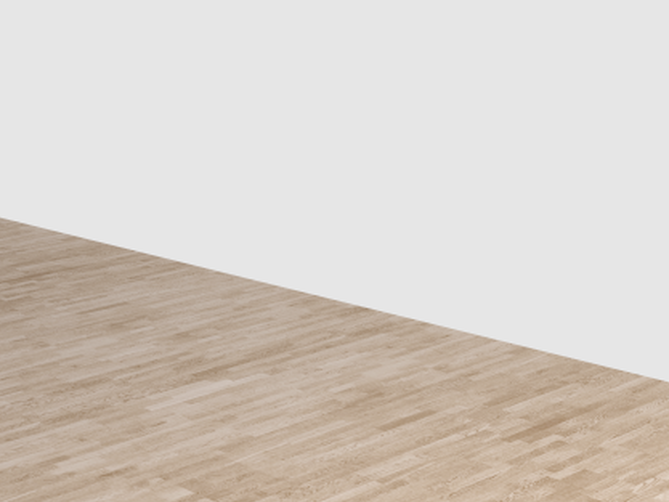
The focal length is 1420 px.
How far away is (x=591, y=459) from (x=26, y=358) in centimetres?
161

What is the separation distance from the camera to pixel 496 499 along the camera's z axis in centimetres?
301

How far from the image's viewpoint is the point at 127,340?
13.6ft

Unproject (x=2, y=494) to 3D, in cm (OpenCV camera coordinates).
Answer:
(-71, 52, 300)

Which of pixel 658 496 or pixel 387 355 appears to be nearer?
pixel 658 496

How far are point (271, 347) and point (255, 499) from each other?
1113mm

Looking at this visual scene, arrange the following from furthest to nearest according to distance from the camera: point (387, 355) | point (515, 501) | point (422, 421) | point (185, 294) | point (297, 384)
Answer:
point (185, 294), point (387, 355), point (297, 384), point (422, 421), point (515, 501)

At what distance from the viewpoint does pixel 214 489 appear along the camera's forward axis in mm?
3039

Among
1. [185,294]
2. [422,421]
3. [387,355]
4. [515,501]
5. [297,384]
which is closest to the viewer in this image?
[515,501]

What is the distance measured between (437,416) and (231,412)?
50 centimetres

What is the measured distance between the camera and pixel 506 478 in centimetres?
312

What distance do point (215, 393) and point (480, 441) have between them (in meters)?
0.72

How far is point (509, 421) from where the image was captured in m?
3.48

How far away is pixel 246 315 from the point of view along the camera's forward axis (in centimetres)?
442

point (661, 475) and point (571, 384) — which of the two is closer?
point (661, 475)

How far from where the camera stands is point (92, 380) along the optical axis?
3765 millimetres

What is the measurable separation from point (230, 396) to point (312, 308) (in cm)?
89

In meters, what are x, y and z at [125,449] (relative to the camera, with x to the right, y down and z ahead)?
(-0.48, 0.46, 3.27)

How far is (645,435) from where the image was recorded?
3.39 m

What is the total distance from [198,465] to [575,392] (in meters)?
1.06

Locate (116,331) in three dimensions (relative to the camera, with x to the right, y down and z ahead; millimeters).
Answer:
(-654, 241, 4236)

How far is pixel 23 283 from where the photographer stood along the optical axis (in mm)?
4816

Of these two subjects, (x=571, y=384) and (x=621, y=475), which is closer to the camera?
(x=621, y=475)
